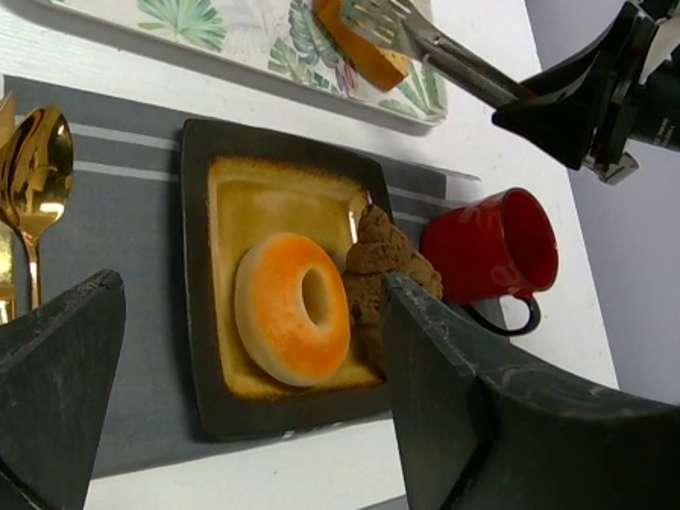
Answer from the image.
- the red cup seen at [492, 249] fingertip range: 37.7 centimetres
